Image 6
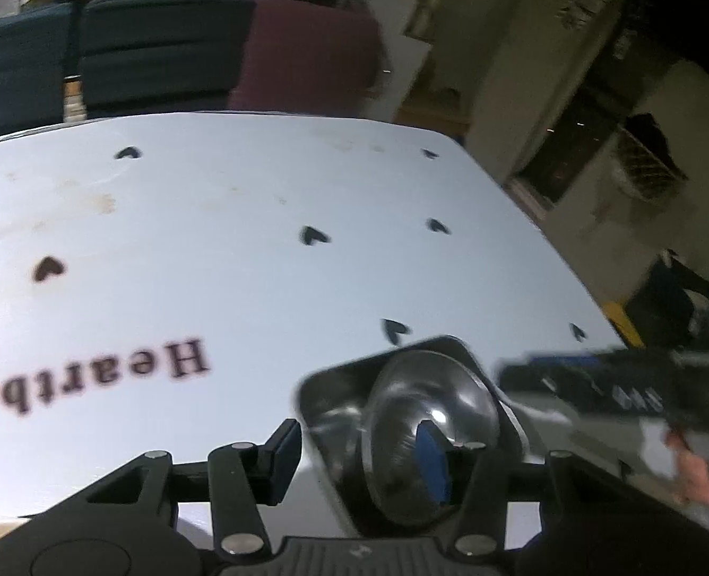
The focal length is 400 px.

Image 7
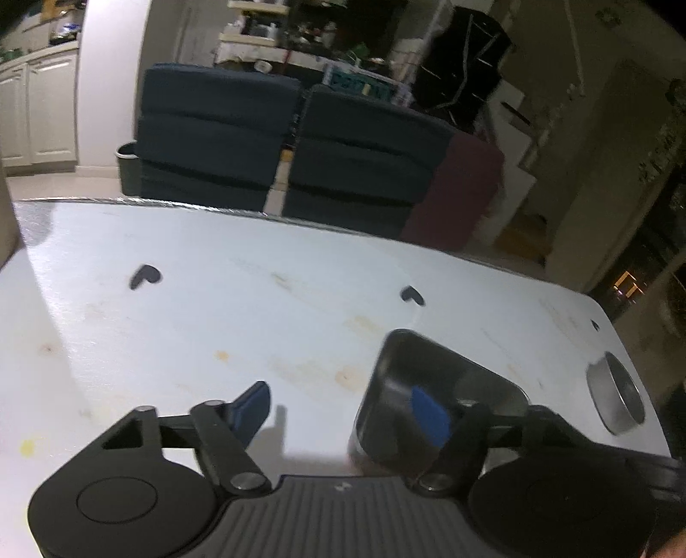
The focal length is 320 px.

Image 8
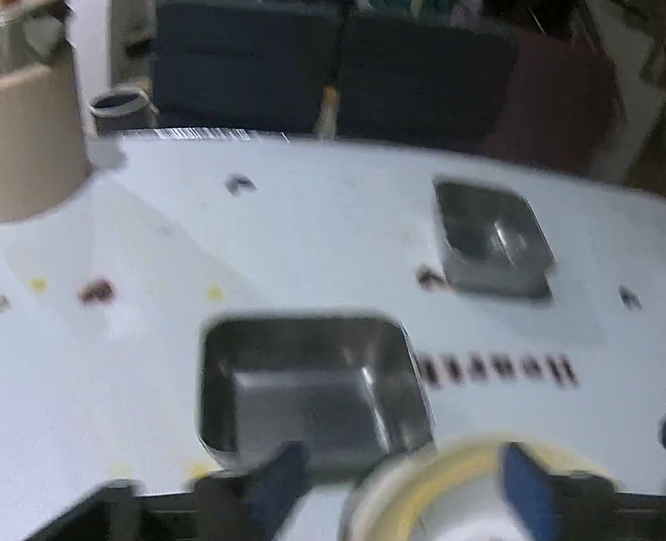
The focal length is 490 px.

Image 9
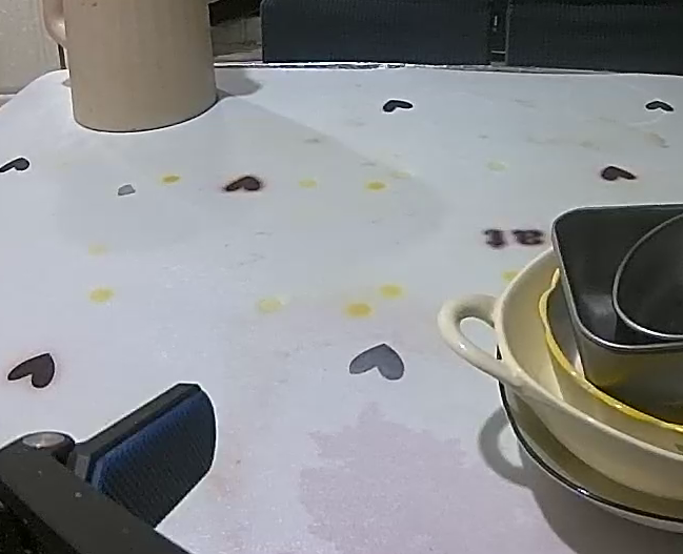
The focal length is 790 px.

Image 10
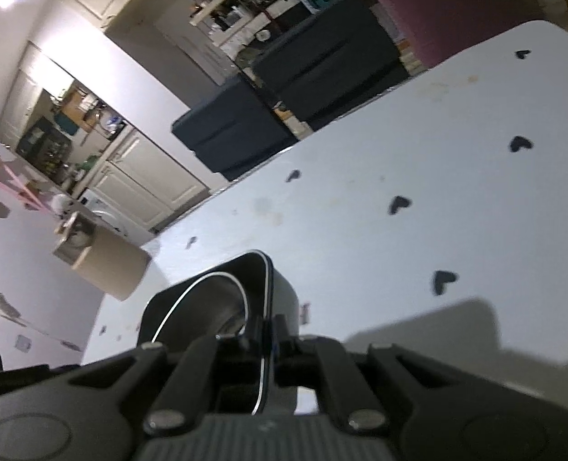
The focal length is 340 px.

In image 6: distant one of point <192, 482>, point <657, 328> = point <657, 328>
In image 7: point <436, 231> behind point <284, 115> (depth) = 127.8 cm
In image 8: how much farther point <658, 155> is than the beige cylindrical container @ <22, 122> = 191.2 cm
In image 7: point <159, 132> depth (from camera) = 53.8 cm
